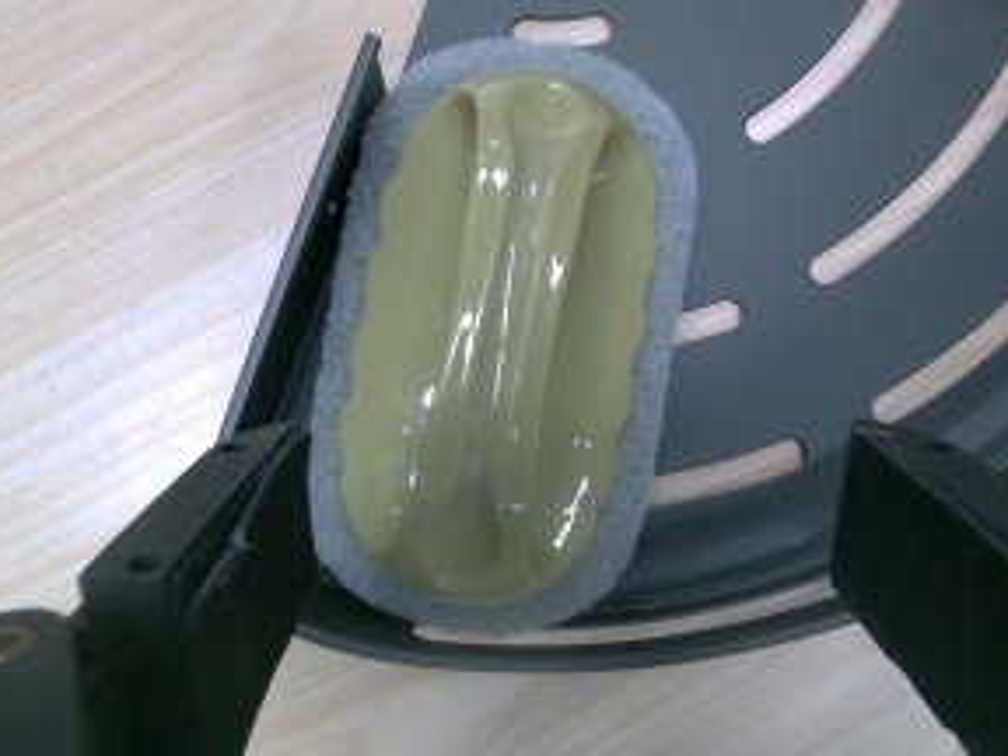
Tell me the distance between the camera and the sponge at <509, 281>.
around 0.155 m
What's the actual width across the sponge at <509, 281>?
around 0.079 m
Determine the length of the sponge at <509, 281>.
around 0.139 m
